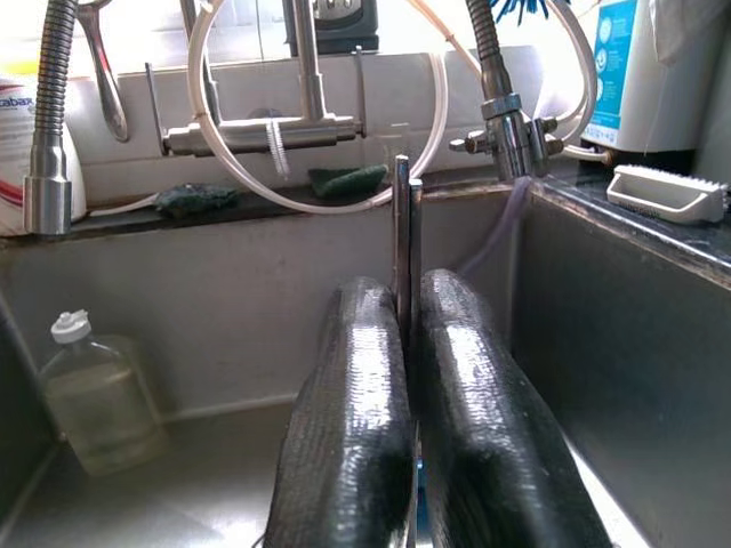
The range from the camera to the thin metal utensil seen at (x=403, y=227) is 79 millimeters.
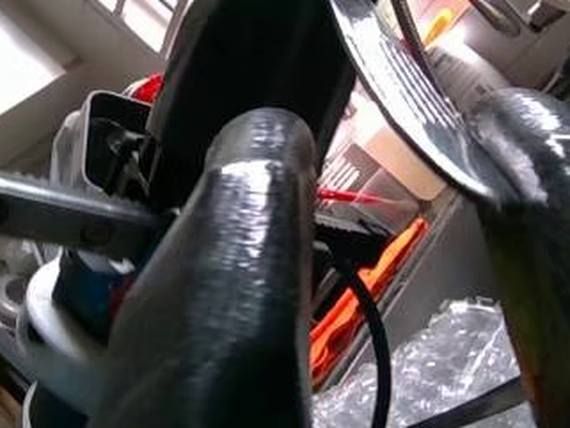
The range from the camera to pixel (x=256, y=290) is 64 millimeters.
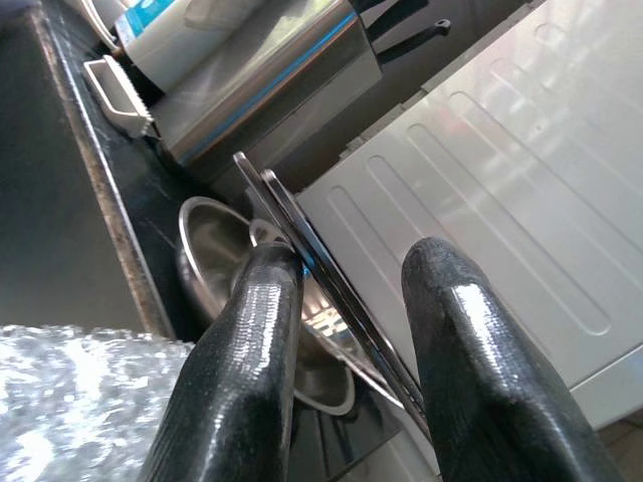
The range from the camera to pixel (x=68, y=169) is 293 millimeters.
